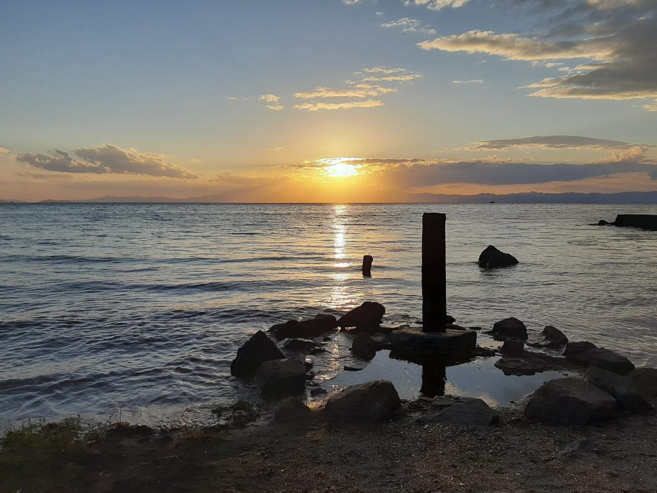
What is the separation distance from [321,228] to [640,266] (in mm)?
51975

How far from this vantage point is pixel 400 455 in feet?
20.6

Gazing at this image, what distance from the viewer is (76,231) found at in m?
59.2

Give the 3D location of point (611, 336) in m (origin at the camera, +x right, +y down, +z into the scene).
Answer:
(7.63, 2.41, 12.63)

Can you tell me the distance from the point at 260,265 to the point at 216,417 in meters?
19.9

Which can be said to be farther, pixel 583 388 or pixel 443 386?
pixel 443 386

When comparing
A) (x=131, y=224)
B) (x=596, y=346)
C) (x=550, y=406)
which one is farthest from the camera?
(x=131, y=224)

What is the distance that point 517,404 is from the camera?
8172mm

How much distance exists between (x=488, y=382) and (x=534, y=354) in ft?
7.24

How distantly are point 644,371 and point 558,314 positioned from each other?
22.4ft

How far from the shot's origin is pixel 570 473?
18.6 feet

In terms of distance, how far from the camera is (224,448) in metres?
6.64

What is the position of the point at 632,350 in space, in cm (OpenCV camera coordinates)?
(739, 251, 1136)

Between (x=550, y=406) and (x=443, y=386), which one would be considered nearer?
(x=550, y=406)

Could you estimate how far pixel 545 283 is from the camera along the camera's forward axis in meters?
21.0

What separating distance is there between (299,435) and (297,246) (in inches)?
1359

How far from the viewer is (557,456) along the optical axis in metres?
6.11

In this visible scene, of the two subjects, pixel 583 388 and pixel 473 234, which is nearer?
pixel 583 388

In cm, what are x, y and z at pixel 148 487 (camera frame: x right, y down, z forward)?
(-216, 289, 561)

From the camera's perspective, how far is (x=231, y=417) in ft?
25.5

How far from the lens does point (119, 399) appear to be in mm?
8625

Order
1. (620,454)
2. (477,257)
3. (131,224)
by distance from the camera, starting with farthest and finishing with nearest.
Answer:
(131,224) > (477,257) > (620,454)

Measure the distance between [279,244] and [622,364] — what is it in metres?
34.3
